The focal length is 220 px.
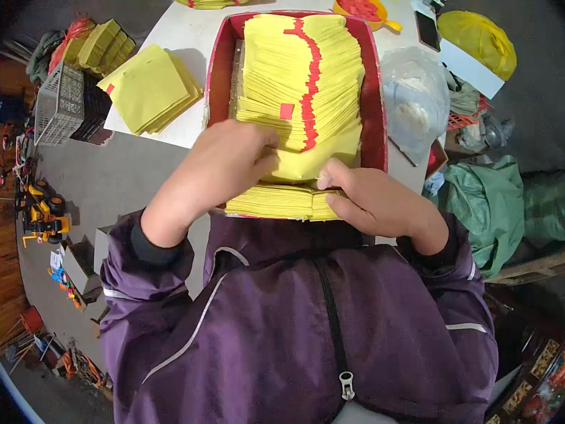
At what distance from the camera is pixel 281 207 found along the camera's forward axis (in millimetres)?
277

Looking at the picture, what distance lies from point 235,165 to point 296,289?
0.452 ft

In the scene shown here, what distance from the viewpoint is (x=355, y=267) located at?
0.235m

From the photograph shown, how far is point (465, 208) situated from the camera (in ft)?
1.938

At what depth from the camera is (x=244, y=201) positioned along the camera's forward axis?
0.273 m

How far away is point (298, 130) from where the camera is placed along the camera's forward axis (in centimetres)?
27.5

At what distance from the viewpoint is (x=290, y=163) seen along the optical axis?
0.916ft

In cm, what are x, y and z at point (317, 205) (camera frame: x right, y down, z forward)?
(4.6, -0.9, 28.1)

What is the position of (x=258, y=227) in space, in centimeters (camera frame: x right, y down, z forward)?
(-4.4, 2.8, 39.3)

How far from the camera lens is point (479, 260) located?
581 millimetres

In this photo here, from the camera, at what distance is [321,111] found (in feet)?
0.889

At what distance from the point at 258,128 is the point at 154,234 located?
0.141m

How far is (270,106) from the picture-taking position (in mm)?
271

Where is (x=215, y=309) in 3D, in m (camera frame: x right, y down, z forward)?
(-0.069, 0.100, 0.199)
